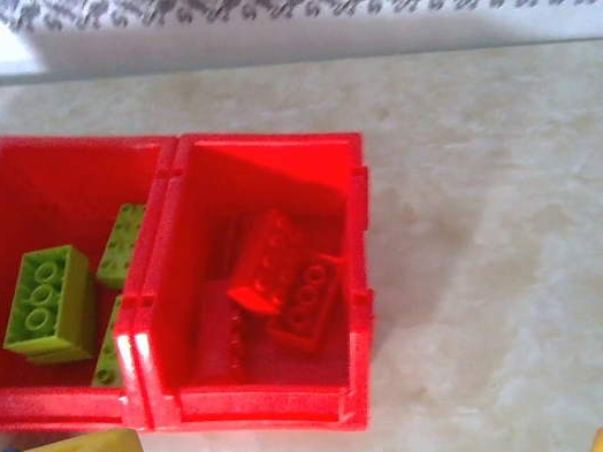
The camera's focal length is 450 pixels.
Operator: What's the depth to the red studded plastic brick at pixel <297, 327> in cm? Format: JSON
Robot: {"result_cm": 29.0}
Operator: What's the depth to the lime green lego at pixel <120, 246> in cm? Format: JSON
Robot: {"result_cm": 31.7}
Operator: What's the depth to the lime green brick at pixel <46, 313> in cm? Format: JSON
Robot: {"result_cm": 26.7}
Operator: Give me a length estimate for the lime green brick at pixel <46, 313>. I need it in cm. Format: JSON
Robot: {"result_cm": 6.7}
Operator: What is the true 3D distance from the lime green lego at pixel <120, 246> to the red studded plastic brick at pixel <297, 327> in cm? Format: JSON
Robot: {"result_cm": 14.3}
